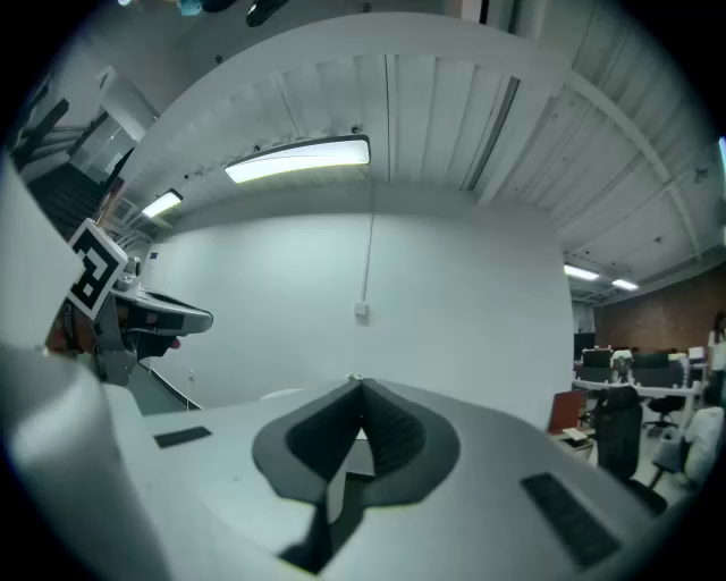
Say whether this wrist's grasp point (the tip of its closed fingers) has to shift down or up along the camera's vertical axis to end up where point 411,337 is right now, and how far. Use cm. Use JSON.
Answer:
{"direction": "down", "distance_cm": 24.8}

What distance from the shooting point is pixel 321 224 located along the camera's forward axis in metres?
1.465

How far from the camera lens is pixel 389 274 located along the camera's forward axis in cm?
128.1

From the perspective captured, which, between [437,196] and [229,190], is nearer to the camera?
[437,196]

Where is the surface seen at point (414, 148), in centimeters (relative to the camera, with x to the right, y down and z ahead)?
(40.9, -119.7, 111.9)

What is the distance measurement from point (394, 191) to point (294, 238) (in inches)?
40.75

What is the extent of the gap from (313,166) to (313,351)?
135.1 centimetres

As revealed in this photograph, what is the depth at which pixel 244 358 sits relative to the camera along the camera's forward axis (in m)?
1.258

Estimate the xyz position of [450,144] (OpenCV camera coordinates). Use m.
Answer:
(0.687, -1.193, 1.018)

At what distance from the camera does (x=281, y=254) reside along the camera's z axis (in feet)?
4.724

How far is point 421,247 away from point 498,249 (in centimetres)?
69.9

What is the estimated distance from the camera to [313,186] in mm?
1603

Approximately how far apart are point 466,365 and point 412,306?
583 millimetres

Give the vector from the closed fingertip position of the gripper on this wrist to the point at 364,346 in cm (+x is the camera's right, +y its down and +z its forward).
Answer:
(0.9, 31.5, 107.3)

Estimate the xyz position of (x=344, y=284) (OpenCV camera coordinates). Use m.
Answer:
(-0.155, -0.079, 1.304)

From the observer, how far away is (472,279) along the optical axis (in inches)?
47.06

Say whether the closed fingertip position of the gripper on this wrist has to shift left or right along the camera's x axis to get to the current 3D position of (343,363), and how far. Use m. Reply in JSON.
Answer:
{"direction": "left", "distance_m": 0.145}

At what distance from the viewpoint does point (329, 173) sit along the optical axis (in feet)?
4.766

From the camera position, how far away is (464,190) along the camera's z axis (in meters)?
1.402

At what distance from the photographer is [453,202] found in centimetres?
137.5

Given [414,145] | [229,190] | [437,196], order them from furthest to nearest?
[229,190] > [437,196] > [414,145]

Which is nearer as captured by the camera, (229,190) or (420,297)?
(420,297)

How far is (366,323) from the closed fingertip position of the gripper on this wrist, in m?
1.120

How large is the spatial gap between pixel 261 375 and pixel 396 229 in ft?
5.392

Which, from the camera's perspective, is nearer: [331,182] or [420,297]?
[420,297]

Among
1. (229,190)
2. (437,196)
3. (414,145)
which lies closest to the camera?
(414,145)

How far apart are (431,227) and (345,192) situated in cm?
89.1
